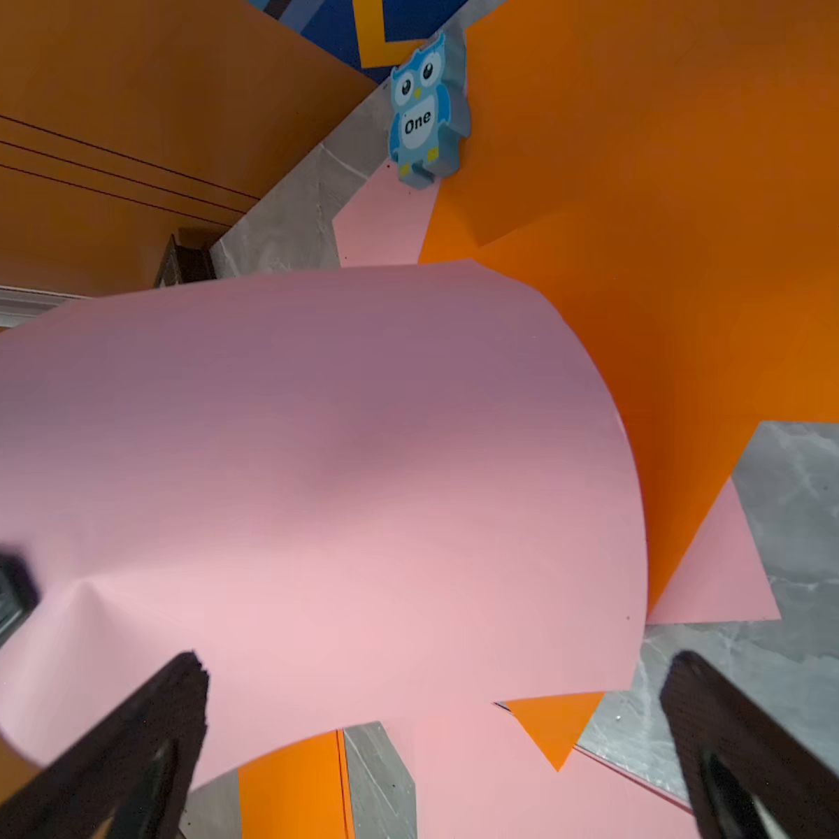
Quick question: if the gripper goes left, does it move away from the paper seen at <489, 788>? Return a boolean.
true
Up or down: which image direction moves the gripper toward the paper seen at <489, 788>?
down
